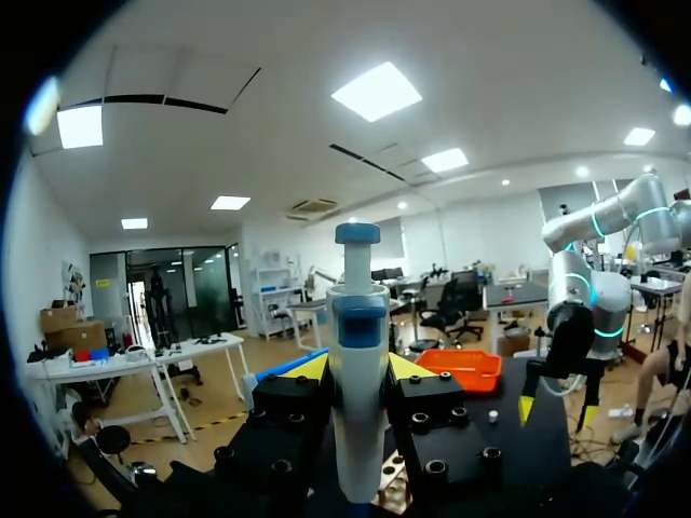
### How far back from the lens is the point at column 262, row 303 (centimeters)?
around 444.0 cm

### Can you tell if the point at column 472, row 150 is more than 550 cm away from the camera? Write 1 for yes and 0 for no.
0

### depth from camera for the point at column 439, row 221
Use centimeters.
around 534.5 cm

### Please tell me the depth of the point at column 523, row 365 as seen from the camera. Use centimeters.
around 63.1 cm

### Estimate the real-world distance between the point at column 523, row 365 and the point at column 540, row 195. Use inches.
around 203.7 in

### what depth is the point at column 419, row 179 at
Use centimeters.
around 375.4 cm

